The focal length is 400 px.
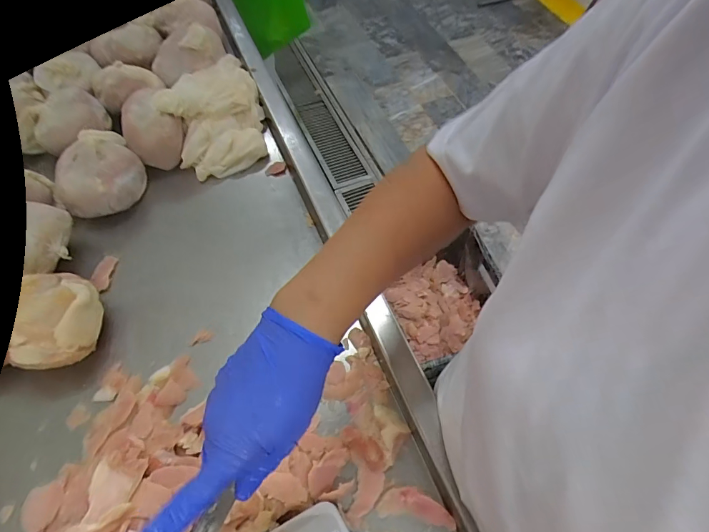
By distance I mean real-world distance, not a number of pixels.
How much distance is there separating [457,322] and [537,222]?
914 millimetres

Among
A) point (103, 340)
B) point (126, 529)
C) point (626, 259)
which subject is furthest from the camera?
point (103, 340)

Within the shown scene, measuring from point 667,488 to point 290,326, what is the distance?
0.206 meters

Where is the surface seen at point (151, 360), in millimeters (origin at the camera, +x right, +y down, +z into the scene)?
(-292, 137, 583)

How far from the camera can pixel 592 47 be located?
8.33 inches

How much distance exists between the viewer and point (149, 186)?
29.51 inches

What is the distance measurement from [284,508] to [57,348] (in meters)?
0.347

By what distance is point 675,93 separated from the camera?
17.3cm

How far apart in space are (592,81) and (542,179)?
0.250 feet

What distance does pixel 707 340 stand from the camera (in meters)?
0.154

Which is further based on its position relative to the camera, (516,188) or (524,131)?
(516,188)

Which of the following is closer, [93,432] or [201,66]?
[93,432]

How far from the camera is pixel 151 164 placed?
733 mm

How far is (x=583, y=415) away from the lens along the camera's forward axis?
0.671 feet

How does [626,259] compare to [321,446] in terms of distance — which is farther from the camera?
[321,446]

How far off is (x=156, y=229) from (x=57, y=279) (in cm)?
18.1

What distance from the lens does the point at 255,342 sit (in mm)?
284

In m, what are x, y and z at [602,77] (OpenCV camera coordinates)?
(0.125, -0.095, 0.203)

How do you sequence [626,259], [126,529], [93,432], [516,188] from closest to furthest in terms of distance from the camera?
[626,259]
[516,188]
[126,529]
[93,432]

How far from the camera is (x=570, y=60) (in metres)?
0.225

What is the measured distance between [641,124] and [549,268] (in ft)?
0.262

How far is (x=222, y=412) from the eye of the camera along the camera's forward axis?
0.264 m

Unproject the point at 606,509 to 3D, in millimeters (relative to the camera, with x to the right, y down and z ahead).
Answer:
(119, 115, 190)
